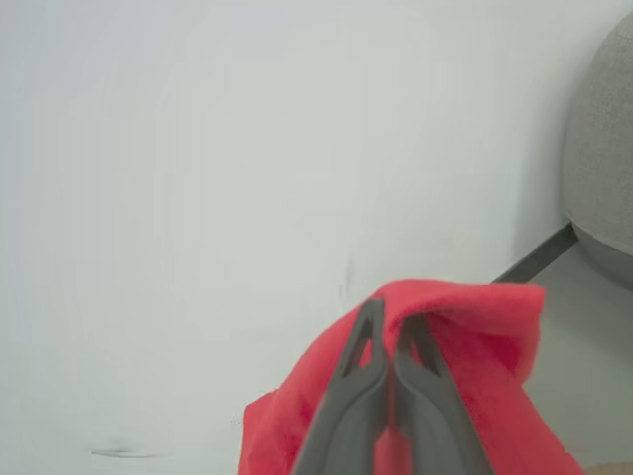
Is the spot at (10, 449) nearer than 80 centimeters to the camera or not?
yes

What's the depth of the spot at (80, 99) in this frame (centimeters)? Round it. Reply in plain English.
The spot at (80, 99) has a depth from the camera of 26 centimeters.

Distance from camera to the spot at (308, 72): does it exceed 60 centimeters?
no

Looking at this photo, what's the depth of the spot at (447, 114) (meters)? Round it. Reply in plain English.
The camera is separated from the spot at (447, 114) by 0.38 meters.

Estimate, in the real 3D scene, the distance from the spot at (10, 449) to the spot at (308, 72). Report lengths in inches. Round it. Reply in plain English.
The spot at (10, 449) and the spot at (308, 72) are 14 inches apart.

